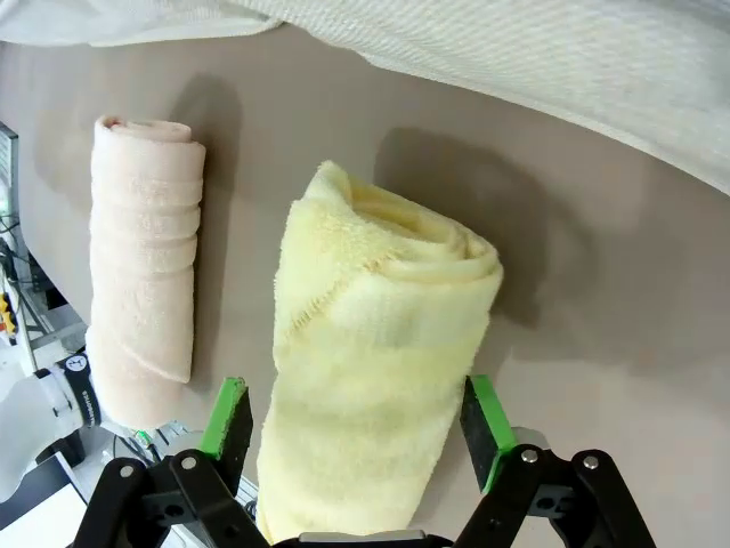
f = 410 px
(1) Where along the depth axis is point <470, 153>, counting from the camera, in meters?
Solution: 0.159
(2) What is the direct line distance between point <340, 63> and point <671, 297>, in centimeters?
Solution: 17.8
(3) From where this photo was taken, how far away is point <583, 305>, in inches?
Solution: 5.9
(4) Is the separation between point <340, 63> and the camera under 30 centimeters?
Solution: yes
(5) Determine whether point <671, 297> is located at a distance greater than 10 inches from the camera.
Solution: no
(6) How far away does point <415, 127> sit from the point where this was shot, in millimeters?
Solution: 168
